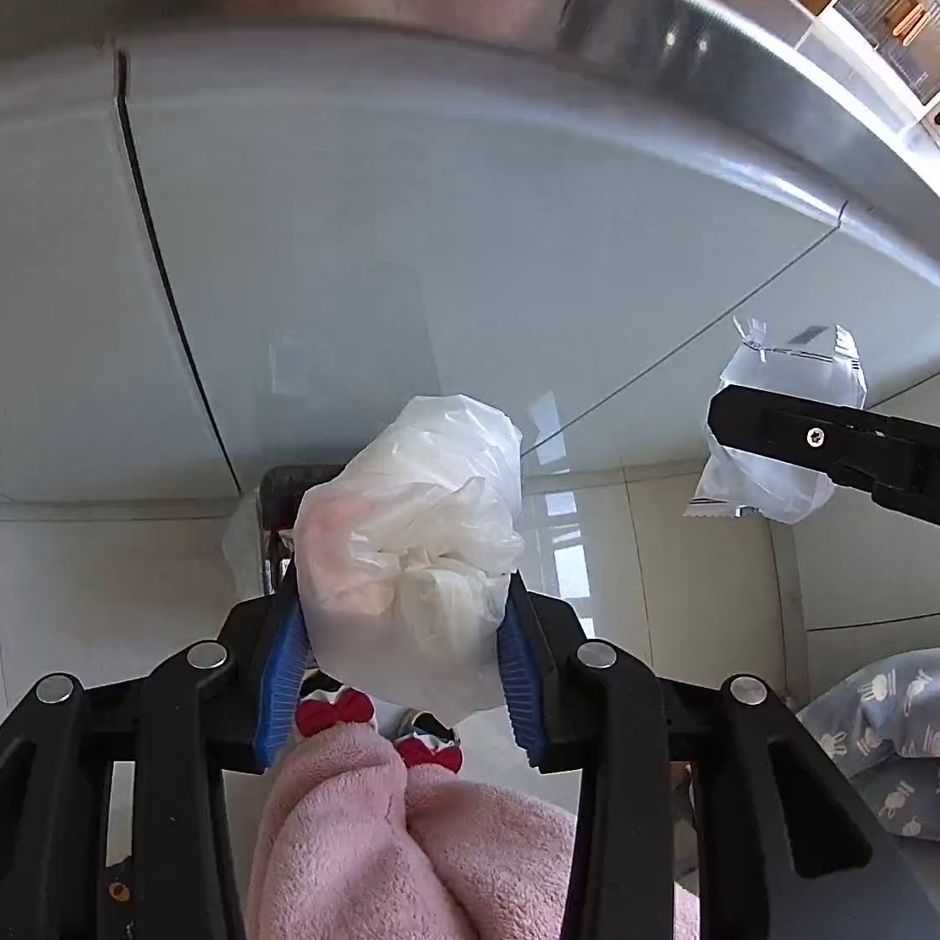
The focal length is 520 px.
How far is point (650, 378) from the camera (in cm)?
45.3
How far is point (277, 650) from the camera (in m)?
0.081
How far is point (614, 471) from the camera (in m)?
0.958
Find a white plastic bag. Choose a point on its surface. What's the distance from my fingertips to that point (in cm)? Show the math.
Where the fingertips would meet: at (402, 562), depth ≈ 13.1 cm
White plastic bag: at (409, 547), depth ≈ 9.7 cm
Forward = object depth - fingertip depth = 9.7 - 13.1 = -3.4 cm
Right of the fingertips ≈ 0.1 cm
Down from the fingertips ≈ -1.2 cm
Distance = sqrt(forward^2 + right^2 + down^2) = sqrt((-3.4)^2 + 0.1^2 + (-1.2)^2) = 3.6 cm
